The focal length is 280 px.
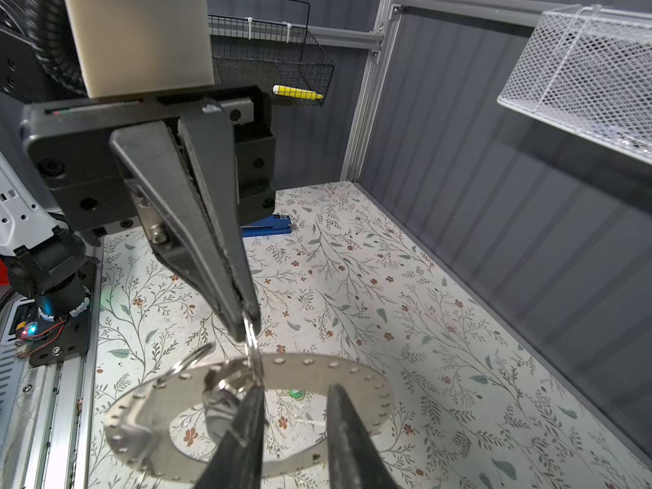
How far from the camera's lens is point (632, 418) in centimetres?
50.5

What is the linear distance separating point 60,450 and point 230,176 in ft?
1.454

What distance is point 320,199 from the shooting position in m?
0.837

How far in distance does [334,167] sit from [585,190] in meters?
0.625

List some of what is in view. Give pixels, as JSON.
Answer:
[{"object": "keyring", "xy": [327, 368]}]

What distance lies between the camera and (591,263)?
1.658ft

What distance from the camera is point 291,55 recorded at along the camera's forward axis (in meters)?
0.663

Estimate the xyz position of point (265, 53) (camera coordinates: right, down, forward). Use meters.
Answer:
(-0.144, -0.413, 0.632)

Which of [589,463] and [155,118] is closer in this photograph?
[155,118]

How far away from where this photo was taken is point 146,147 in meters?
0.098

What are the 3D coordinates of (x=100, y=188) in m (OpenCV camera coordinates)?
(-0.104, -0.024, 0.119)

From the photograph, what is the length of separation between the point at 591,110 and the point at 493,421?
42.0 cm

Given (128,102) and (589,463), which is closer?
(128,102)

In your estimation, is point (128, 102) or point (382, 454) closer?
point (382, 454)

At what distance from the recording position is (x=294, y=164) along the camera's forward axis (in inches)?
34.01

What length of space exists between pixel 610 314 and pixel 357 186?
63.1 centimetres

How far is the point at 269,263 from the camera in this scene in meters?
0.609

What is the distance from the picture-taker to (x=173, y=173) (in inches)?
3.87
